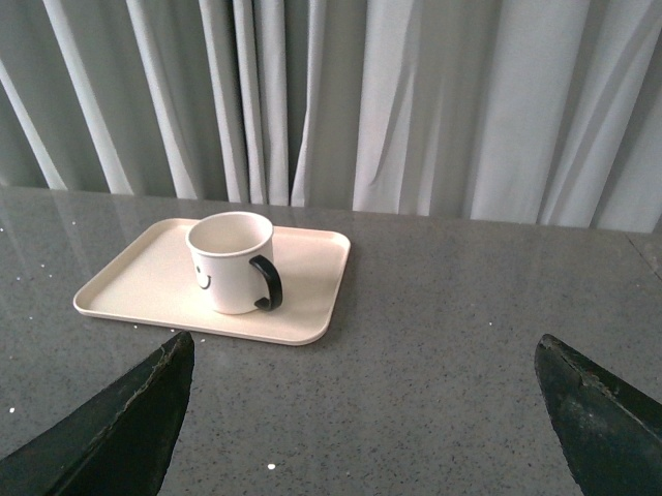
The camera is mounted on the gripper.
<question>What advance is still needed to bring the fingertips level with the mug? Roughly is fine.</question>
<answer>Ignoring sideways offset, the mug is ahead of the fingertips along the approach axis by 355 millimeters.</answer>
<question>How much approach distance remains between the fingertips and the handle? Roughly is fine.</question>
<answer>The remaining forward travel before the fingers are even with the handle is 287 millimeters.</answer>
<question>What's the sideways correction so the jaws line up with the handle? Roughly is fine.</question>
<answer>Lining my fingers up with the handle takes a sideways move of 81 millimeters to the left.</answer>
